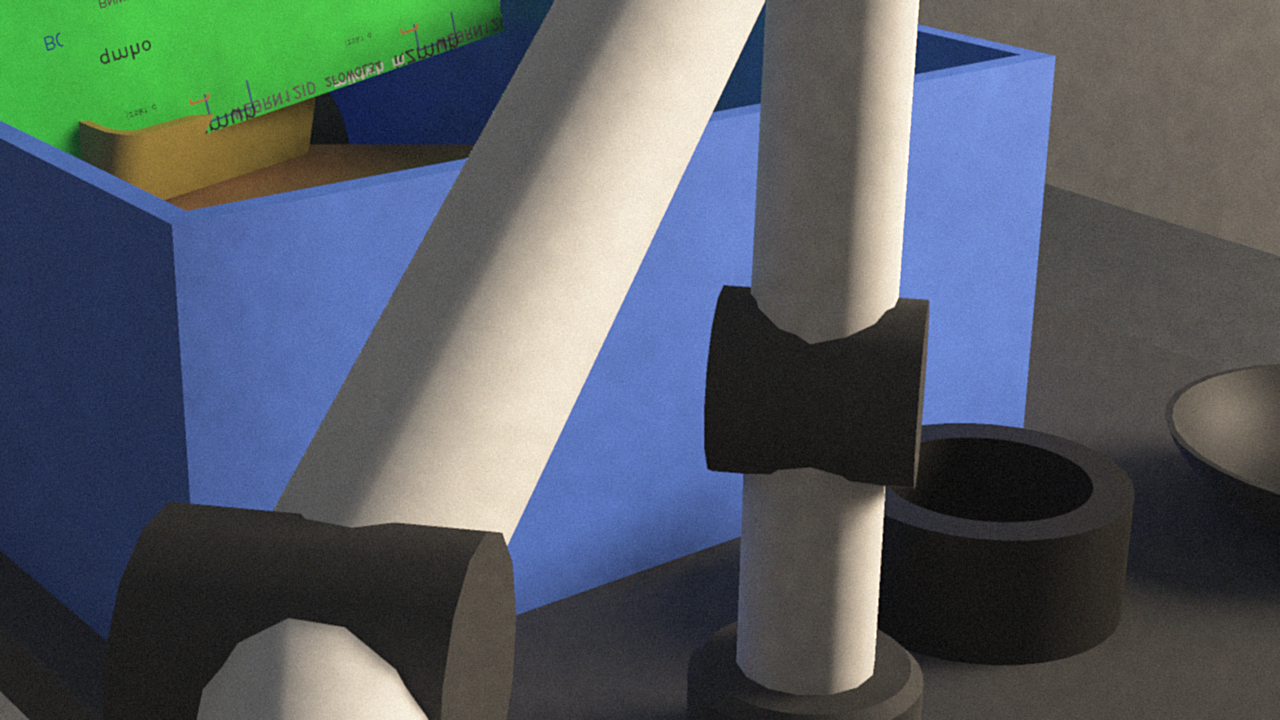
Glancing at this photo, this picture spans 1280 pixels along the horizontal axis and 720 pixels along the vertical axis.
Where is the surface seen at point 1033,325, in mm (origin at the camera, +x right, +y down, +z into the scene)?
(199, -17, 1056)

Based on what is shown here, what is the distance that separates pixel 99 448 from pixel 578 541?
0.175 m

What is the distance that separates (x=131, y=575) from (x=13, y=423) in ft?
1.353

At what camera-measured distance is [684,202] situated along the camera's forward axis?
750mm

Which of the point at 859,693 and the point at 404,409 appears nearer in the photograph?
the point at 404,409

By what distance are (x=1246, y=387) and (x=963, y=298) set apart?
13.5 cm

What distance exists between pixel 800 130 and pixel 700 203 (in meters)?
0.170

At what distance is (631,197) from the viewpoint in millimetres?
436

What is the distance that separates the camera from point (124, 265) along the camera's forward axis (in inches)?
25.71

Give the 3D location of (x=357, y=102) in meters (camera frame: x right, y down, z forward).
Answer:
(-0.173, -0.158, 1.278)

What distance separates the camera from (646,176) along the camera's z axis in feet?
1.447

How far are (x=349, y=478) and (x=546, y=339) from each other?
2.00 inches

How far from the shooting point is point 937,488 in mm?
798

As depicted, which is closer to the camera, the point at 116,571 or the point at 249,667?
the point at 249,667

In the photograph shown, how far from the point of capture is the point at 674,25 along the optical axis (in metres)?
0.456

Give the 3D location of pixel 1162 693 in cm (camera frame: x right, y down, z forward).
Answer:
(17.7, 11.3, 70.9)

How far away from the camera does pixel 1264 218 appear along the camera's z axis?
3811mm

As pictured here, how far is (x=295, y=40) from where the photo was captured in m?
1.010

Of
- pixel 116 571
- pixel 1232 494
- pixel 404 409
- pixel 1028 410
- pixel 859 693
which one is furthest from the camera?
pixel 1028 410

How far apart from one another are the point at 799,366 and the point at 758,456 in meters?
0.031

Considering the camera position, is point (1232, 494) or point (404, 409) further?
point (1232, 494)

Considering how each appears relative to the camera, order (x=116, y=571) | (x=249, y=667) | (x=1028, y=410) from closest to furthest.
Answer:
(x=249, y=667) → (x=116, y=571) → (x=1028, y=410)

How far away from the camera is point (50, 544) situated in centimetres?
75.5
